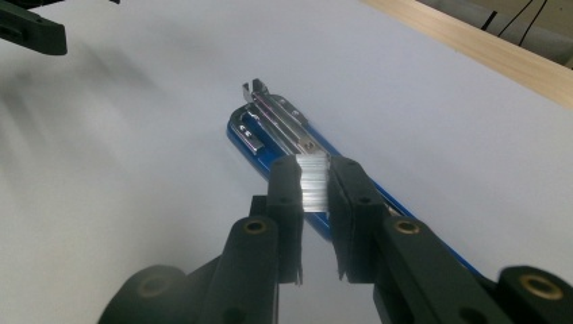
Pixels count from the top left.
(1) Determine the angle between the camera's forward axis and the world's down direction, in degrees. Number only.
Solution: 36
